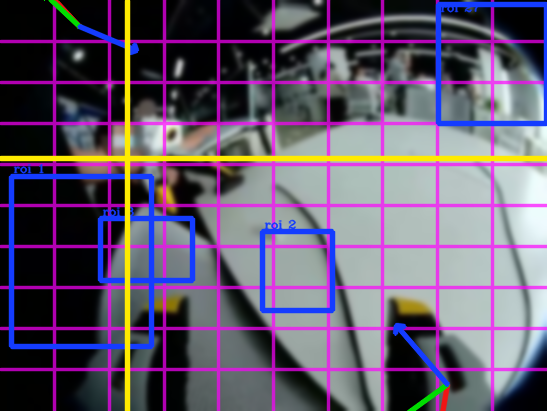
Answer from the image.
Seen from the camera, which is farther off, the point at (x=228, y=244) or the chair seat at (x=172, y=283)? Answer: the point at (x=228, y=244)
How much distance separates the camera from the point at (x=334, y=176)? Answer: 0.440 metres
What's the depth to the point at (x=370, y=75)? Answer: 2.436 metres
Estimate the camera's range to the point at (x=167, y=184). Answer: 0.253 metres
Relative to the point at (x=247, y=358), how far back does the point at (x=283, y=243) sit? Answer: 0.145 metres
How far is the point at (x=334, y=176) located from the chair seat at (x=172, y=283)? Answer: 0.417 metres
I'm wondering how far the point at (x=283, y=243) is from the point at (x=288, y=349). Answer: 0.177 metres
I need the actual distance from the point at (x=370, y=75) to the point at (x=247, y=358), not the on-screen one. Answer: 4.058 metres
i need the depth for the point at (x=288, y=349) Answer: 0.166 metres
